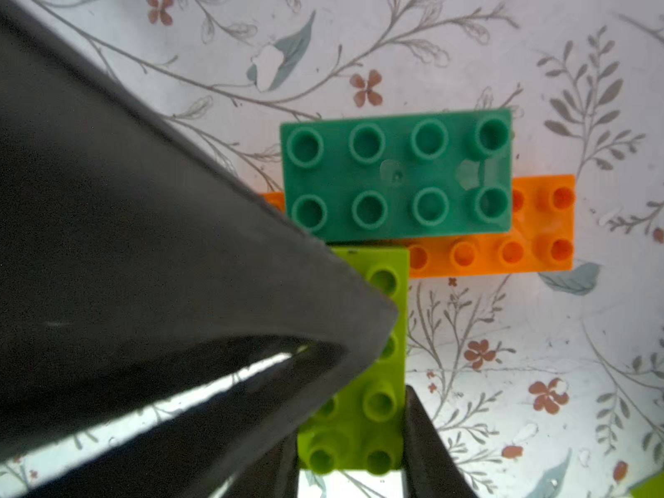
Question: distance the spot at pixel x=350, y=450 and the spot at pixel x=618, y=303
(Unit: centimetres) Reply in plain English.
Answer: In the real scene, the spot at pixel x=350, y=450 and the spot at pixel x=618, y=303 are separated by 12.5 centimeters, point to point.

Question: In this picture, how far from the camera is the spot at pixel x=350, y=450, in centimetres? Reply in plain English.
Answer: From where the picture was taken, the spot at pixel x=350, y=450 is about 8.1 centimeters away.

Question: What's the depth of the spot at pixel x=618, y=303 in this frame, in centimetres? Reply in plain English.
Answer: The distance from the camera to the spot at pixel x=618, y=303 is 11.1 centimeters.

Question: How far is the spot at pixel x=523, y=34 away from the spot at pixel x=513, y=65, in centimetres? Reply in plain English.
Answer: A string stretched from the spot at pixel x=523, y=34 to the spot at pixel x=513, y=65 would measure 1.1 centimeters.

